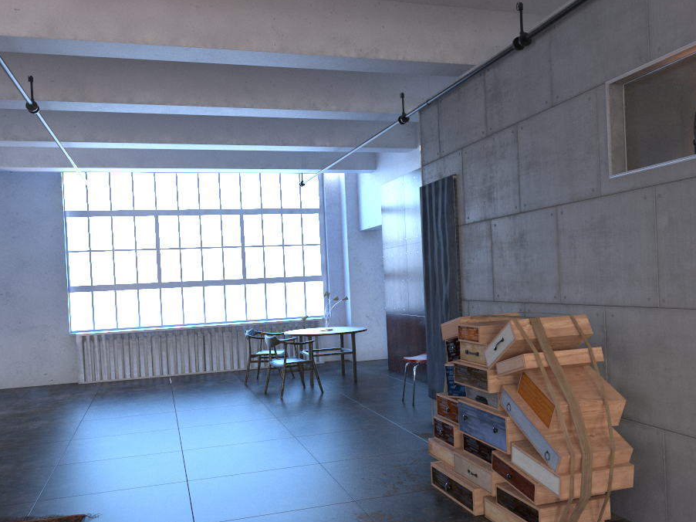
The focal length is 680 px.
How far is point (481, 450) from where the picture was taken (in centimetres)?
450

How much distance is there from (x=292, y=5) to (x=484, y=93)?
69.0 inches

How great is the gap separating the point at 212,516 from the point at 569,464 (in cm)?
247

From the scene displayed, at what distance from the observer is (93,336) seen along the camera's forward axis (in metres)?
12.0

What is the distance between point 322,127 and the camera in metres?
9.77

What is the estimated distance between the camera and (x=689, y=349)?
358cm

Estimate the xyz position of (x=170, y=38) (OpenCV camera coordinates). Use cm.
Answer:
(-138, -173, 552)

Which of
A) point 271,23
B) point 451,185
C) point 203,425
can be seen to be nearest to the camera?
point 271,23

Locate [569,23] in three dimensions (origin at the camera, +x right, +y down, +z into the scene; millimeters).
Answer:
(1483, -1592, 4580)

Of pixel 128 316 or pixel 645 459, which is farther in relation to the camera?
pixel 128 316

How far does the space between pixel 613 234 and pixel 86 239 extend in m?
10.3

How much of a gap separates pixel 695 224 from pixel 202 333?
407 inches

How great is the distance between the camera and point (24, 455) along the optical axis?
681 cm

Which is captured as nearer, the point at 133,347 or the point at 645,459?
the point at 645,459

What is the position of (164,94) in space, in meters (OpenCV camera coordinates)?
(-1.89, -1.72, 7.27)

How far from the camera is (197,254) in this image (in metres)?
12.8

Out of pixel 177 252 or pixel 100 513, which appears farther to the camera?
pixel 177 252

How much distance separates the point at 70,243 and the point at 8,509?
7.85 metres

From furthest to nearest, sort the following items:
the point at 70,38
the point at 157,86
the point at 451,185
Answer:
the point at 157,86 → the point at 451,185 → the point at 70,38

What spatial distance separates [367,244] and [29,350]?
622cm

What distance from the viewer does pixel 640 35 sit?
3900 millimetres

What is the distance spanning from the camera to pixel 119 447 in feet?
22.7

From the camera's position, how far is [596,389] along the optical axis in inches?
151
